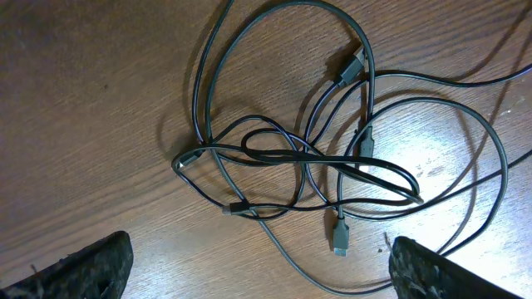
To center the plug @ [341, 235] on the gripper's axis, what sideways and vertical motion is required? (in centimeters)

6.9cm right / 10.1cm down

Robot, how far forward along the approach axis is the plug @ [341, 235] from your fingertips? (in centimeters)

about 11.7cm

